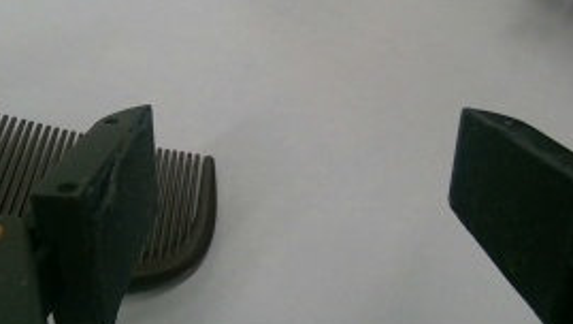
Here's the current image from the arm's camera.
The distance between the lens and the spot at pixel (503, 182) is 90mm.
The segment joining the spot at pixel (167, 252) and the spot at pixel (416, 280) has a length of 94mm.
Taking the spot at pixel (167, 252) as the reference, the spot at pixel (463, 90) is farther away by 105mm.
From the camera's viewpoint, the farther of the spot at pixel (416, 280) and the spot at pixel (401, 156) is the spot at pixel (401, 156).
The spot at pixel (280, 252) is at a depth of 163mm.
